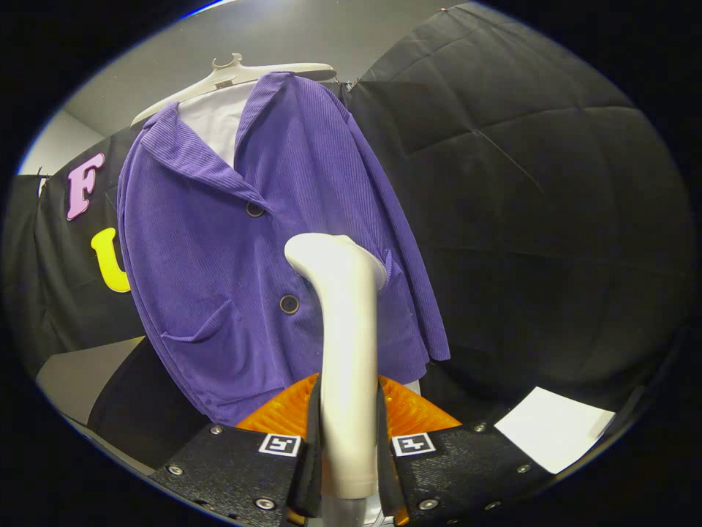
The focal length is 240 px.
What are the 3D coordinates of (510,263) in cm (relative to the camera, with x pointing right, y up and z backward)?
(41.5, 0.4, -52.4)

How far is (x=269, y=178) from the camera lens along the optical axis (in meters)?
0.248

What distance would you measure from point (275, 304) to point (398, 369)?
187 millimetres

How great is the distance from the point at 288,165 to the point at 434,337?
1.049 ft

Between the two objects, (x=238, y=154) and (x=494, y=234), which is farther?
(x=494, y=234)

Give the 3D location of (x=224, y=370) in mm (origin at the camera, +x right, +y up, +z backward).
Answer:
(-157, -151, -238)

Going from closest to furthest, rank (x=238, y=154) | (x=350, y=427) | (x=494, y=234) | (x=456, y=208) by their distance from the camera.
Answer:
(x=350, y=427) → (x=238, y=154) → (x=494, y=234) → (x=456, y=208)

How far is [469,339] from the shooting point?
2.379 feet

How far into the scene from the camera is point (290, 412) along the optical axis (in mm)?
84

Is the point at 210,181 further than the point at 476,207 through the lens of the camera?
No

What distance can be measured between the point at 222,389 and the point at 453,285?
72.4cm

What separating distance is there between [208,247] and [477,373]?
921 mm

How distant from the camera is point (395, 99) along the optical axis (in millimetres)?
687

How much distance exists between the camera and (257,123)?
23.2cm

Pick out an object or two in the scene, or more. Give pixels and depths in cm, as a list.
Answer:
- steamer [345,345]: 11.6 cm

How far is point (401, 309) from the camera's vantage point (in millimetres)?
286

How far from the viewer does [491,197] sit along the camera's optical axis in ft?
1.722

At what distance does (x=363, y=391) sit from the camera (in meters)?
0.100
